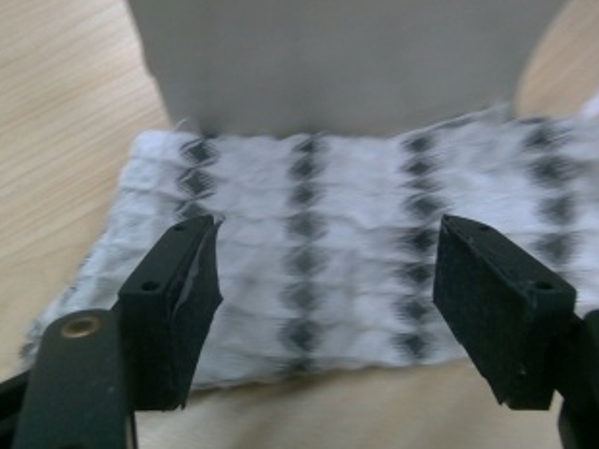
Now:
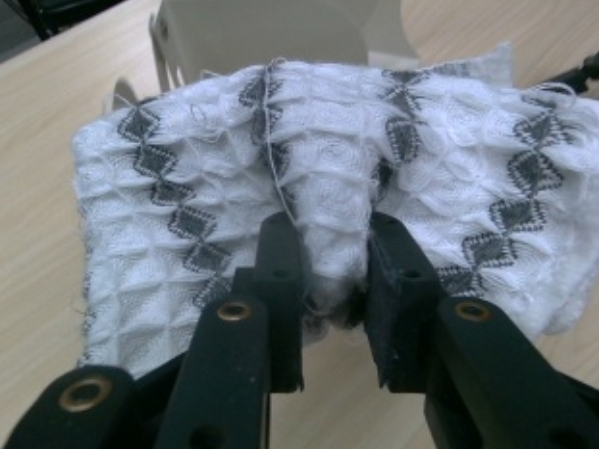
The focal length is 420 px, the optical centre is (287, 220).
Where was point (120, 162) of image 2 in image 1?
moved
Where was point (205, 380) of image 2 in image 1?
on the gripper
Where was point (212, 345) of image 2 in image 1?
on the gripper
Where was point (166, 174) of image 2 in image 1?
moved
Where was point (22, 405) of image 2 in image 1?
out of view
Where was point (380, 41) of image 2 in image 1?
out of view
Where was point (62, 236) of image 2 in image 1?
out of view
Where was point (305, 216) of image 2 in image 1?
moved
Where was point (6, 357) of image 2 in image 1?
out of view
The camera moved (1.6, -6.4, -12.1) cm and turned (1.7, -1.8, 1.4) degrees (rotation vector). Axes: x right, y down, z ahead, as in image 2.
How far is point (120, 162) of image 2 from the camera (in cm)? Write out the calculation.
Same point in image 1: it moved, so can't triangulate
Estimated depth ≈ 12.5 cm
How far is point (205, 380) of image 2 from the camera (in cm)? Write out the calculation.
Same point in image 1: it moves with the camera, so can't triangulate
Estimated depth ≈ 5.5 cm
